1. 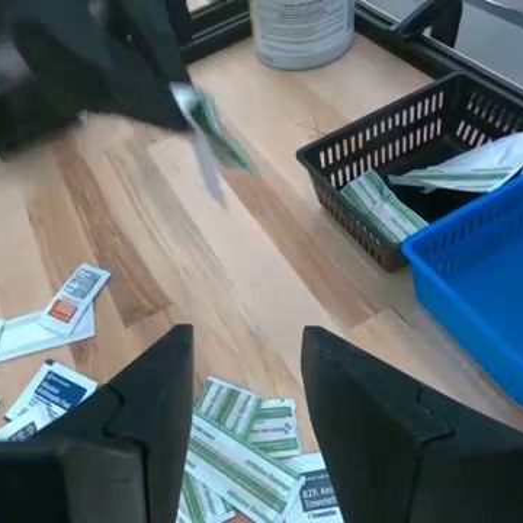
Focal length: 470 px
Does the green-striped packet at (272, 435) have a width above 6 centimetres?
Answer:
no
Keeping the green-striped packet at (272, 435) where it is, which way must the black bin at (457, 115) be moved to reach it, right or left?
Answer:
left
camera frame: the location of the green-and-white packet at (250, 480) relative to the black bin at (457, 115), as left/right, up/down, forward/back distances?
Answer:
17.7 centimetres left, 24.4 centimetres down and 10.5 centimetres back
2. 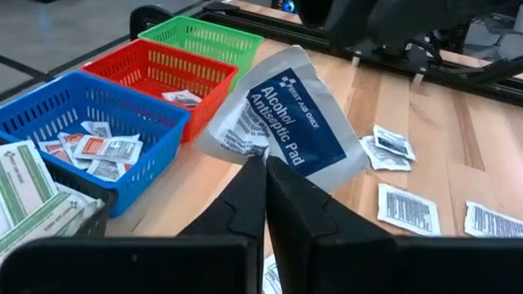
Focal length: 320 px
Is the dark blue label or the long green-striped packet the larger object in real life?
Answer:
the long green-striped packet
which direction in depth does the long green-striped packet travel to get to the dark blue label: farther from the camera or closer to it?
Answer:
closer
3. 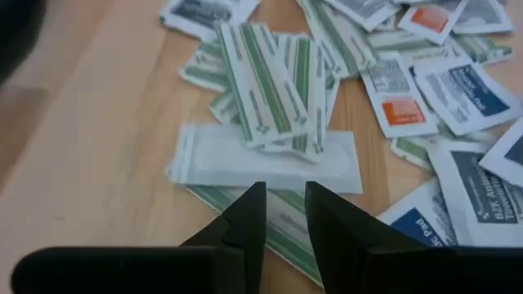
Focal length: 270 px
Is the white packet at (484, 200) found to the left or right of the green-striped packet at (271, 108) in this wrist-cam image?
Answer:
right
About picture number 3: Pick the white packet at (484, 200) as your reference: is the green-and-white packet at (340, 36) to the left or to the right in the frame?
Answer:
left
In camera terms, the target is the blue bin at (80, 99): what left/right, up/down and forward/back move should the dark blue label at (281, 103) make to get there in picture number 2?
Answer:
18.8 centimetres left, 1.6 centimetres up and 26.1 centimetres forward
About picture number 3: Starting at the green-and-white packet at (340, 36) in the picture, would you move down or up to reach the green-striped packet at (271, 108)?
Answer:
down
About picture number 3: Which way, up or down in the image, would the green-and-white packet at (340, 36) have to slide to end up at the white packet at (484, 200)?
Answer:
down
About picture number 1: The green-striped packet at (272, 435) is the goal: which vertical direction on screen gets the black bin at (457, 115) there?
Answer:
down
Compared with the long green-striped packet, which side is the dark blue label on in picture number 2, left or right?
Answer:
right
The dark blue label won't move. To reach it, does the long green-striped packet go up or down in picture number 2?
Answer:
up
